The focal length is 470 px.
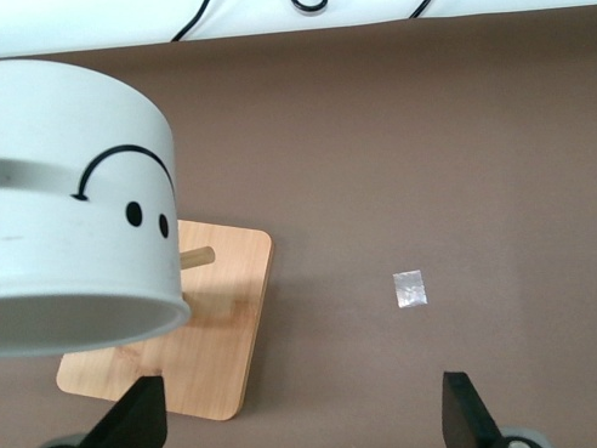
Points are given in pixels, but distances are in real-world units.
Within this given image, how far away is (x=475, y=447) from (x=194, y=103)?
1.468 ft

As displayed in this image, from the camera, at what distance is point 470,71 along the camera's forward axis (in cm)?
45.6

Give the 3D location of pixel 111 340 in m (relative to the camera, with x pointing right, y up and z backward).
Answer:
(-0.084, -0.052, -0.221)

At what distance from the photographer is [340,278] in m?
0.415

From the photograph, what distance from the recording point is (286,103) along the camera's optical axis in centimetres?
47.7

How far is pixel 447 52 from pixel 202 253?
1.033ft

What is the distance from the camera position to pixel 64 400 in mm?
423

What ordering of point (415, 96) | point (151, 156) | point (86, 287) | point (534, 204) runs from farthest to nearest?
point (415, 96)
point (534, 204)
point (151, 156)
point (86, 287)

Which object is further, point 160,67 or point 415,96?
point 160,67

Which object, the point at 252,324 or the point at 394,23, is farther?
the point at 394,23

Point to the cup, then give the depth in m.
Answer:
(55, 214), 0.151 m

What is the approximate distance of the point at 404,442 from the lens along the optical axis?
1.207 feet

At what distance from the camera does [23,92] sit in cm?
16.0

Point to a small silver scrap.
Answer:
[410, 289]

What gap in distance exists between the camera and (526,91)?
0.439 m

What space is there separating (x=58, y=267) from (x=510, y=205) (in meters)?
0.372

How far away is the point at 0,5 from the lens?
58.2 centimetres

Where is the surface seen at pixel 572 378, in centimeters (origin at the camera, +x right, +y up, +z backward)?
(21.8, -12.3, -36.0)

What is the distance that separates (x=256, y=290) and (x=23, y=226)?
277mm
